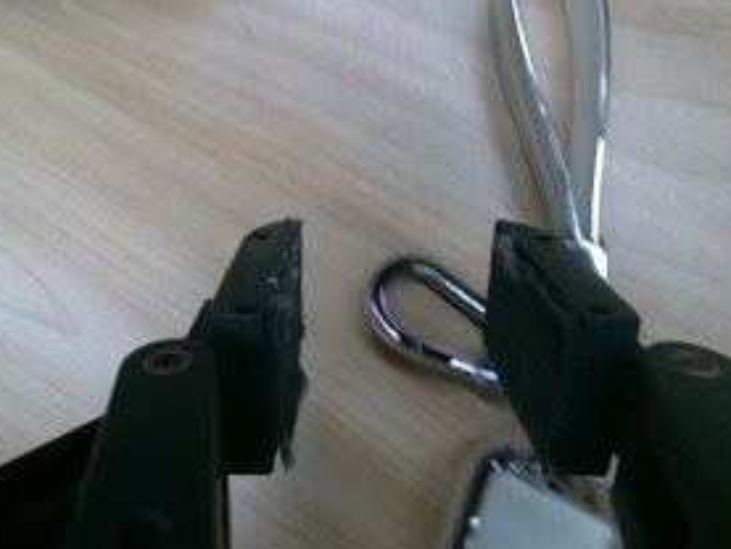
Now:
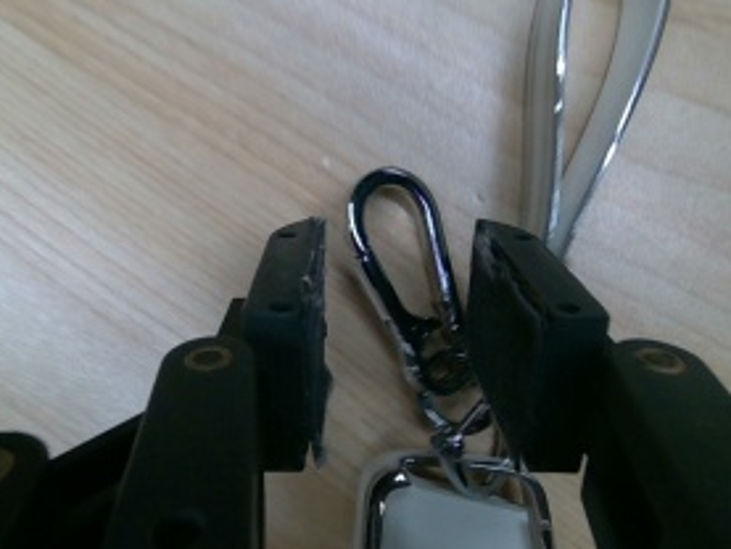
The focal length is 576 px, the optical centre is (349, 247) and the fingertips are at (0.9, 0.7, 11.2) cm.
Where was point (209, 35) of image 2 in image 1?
[256, 86]
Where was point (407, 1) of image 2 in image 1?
[426, 38]
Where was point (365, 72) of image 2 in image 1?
[393, 105]
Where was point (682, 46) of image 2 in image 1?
[682, 54]
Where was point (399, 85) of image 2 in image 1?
[424, 113]
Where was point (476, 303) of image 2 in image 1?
[497, 304]
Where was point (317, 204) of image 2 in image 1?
[359, 224]
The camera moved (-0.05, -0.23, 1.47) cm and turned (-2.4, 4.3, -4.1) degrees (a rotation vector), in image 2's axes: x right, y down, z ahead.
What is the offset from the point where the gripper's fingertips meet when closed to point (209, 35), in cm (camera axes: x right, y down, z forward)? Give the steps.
Match in image 1: (256, 86)
Lens distortion: small
Corrected for the turn = (256, 86) rotated by (2.4, -4.3, 4.1) degrees = (223, 49)
Parallax in x = 223 − 209 = 14 px
Pixels from centre = 223 − 349 = -126 px
Depth = (focal length × move right − pixels from centre × move ahead) / parallax = (576 × (-0.05) − (-126) × 1.47) / 14 = (-28.8 − (-185.22)) / 14 = 156.42 / 14 = 11.2 cm
Right of the camera = (x − centre x) × depth / focal length = (209 − 349) × 11.2 / 576 = -2.7 cm
Down from the camera = (y − centre y) × depth / focal length = (35 − 247) × 11.2 / 576 = -4.1 cm
From the fingertips = (right, down, depth) − fingertips = (-2.7, -4.1, 11.2) − (0.9, 0.7, 11.2) = (-3.6, -4.8, 0.0) cm
Is that point where the fingertips would close? no
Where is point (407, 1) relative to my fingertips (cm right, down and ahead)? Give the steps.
Match in image 1: (426, 38)
Lens distortion: small
Corrected for the turn = (426, 38) rotated by (2.4, -4.3, 4.1) degrees = (399, 17)
Parallax in y = 17 − 1 = 16 px
Pixels from centre = 17 − 247 = -230 px
Depth = (focal length × move down − pixels from centre × move ahead) / parallax = (576 × (-0.23) − (-230) × 1.47) / 16 = (-132.48 − (-338.1)) / 16 = 205.62 / 16 = 12.9 cm
Right of the camera = (x − centre x) × depth / focal length = (407 − 349) × 12.9 / 576 = 1.3 cm
Down from the camera = (y − centre y) × depth / focal length = (1 − 247) × 12.9 / 576 = -5.5 cm
From the fingertips = (right, down, depth) − fingertips = (1.3, -5.5, 12.9) − (0.9, 0.7, 11.2) = (0.4, -6.2, 1.7) cm
Is that point where the fingertips would close? no
